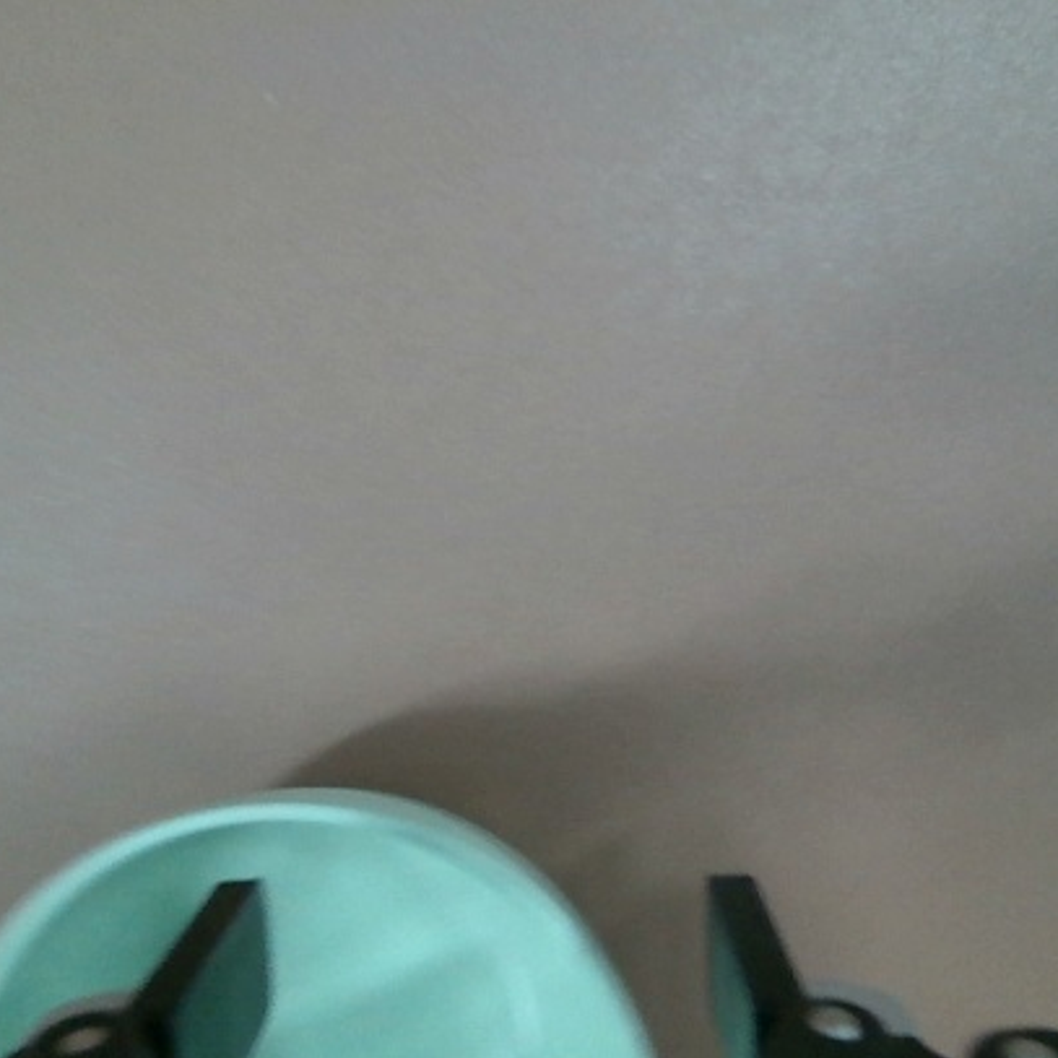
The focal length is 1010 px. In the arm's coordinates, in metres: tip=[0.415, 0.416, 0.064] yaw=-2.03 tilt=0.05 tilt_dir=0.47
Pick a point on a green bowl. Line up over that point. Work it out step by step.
Green bowl: pixel (453, 1020)
Spot straight below the gripper: (518, 771)
Error right in the picture ≈ -0.012 m
Error up in the picture ≈ -0.045 m
Picture right, in the arm's axes = (cos(yaw), sin(yaw)) = (cos(-2.03), sin(-2.03)) = (-0.443, -0.896)
Picture up, in the arm's axes = (-sin(yaw), cos(yaw)) = (0.896, -0.443)
Move = error right · picture right + error up · picture up = -0.012 · (-0.443, -0.896) + (-0.045) · (0.896, -0.443) = (-0.035, 0.031) m
Target = tip + move = (0.415, 0.416) + (-0.035, 0.031) = (0.380, 0.447) m
Distance to move = √((-0.035)² + 0.031²) = 0.047 m
Lined up before moving (within 0.02 m)? 0.047 ≥ 0.02, so no
